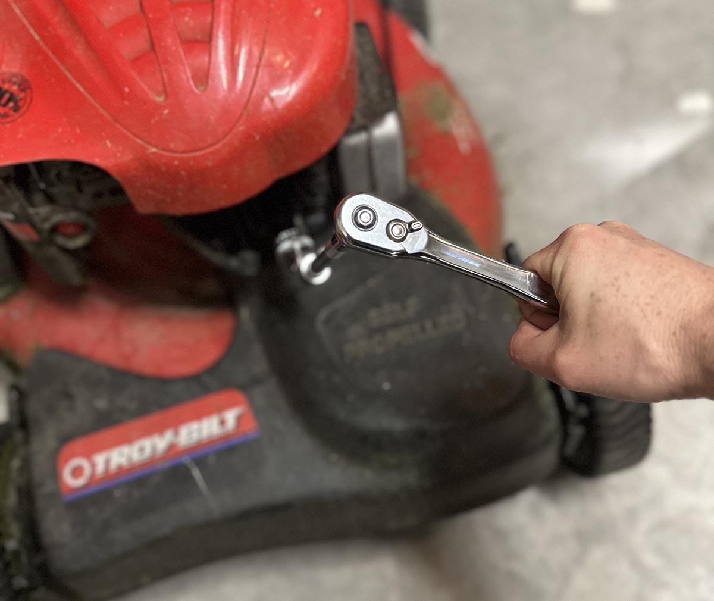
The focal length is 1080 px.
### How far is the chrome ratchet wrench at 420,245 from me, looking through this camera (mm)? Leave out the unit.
587

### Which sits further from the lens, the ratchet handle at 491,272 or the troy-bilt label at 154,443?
troy-bilt label

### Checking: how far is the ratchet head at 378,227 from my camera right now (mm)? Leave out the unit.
585

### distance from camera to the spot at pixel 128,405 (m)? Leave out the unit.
0.813

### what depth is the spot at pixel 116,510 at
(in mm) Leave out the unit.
778

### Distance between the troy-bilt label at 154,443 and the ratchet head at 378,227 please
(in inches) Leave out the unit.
11.9

